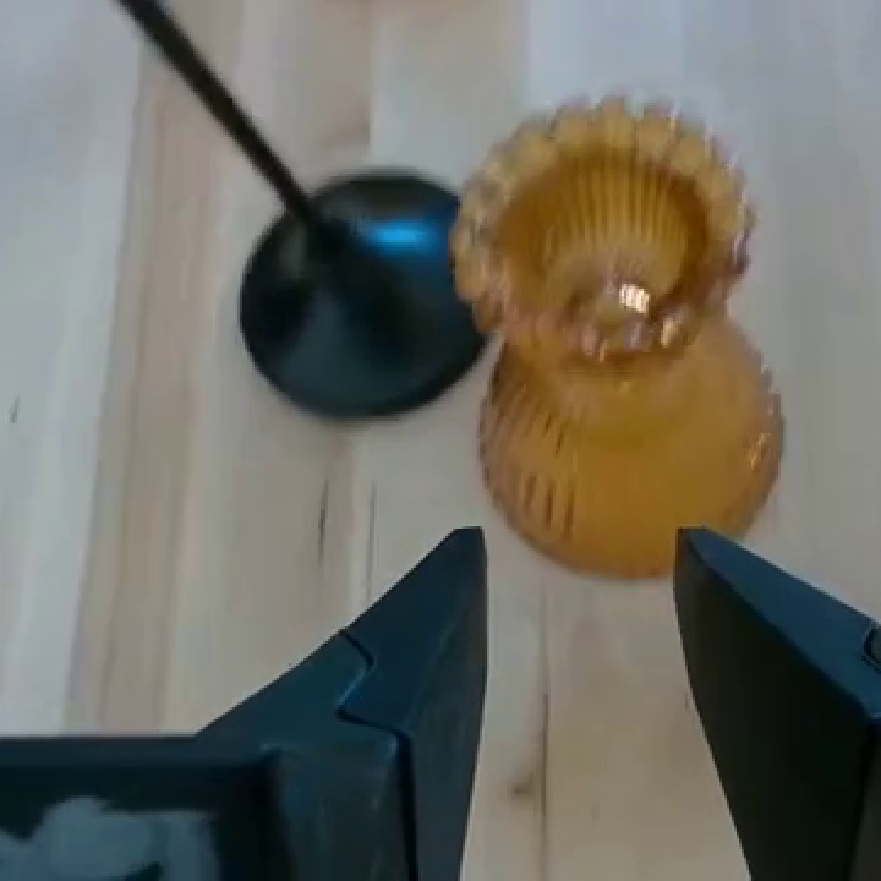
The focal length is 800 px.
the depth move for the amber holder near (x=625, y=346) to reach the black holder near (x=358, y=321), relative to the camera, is farther
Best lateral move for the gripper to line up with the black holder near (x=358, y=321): left.
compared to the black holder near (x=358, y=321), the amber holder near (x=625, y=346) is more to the right in this shot.
